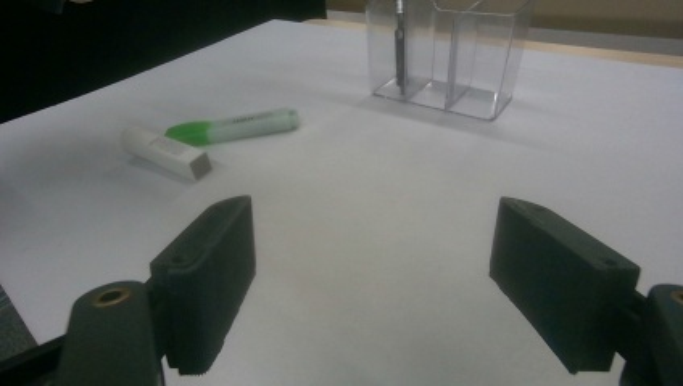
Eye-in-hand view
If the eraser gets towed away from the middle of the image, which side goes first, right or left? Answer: Left.
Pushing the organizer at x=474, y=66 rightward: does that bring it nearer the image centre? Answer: No.
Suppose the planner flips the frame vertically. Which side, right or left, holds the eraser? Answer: Left.
